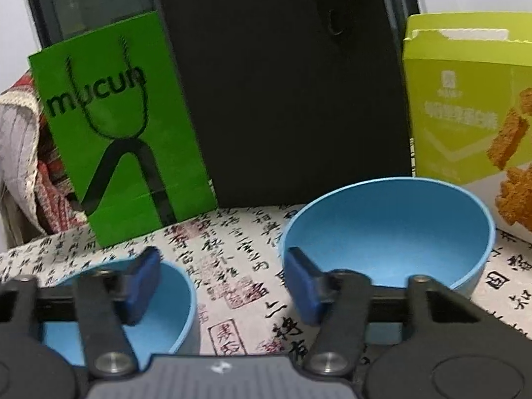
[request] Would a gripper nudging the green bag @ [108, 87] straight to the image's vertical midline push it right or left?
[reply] right
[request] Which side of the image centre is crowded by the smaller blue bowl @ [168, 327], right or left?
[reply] left
